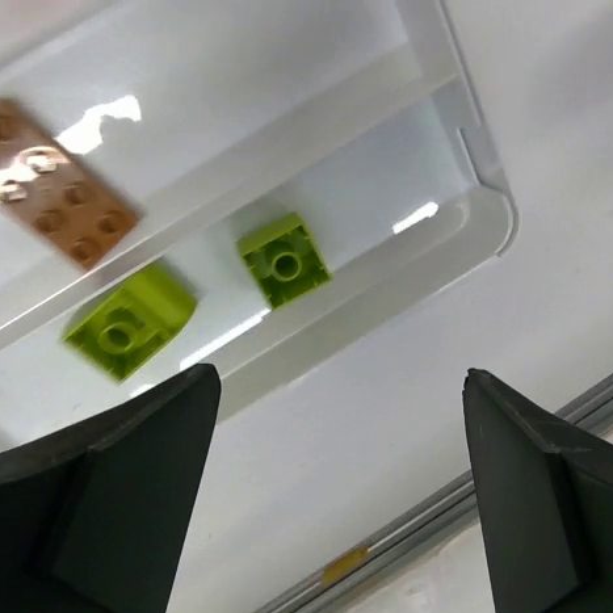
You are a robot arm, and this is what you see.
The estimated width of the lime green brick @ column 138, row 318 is 31 mm.
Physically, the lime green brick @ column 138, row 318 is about 49 mm in length.
